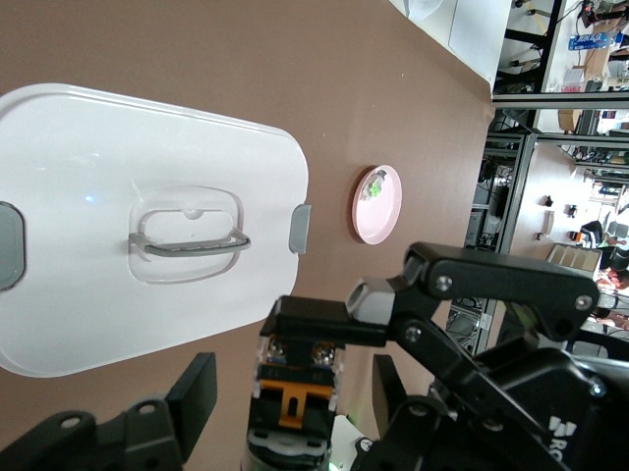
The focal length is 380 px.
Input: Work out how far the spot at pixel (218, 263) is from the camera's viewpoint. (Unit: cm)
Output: It's about 41.4 centimeters away.
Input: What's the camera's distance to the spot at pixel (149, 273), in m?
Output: 0.356 meters, roughly.
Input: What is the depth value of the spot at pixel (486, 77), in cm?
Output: Estimated at 123.0 centimeters.
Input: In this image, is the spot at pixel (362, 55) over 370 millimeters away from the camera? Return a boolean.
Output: True
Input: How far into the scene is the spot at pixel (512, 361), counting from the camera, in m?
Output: The camera is 0.146 meters from the spot at pixel (512, 361).
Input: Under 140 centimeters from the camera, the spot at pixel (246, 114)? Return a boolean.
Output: True
